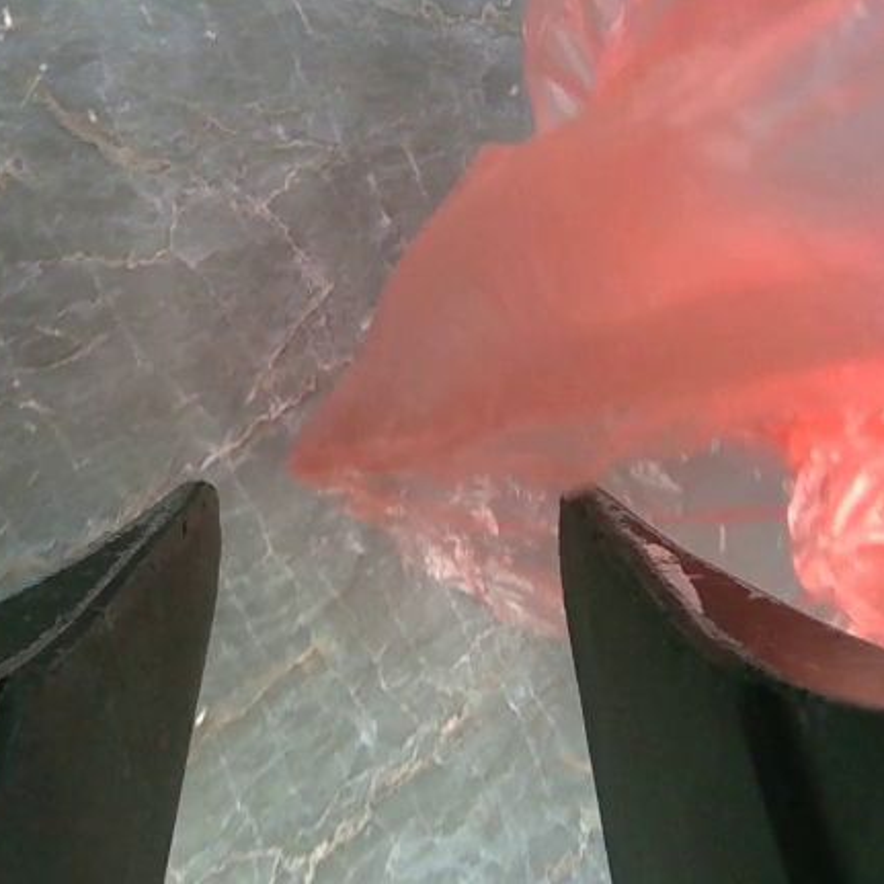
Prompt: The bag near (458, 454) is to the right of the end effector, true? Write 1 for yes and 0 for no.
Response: 1

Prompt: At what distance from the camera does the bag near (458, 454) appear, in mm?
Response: 155

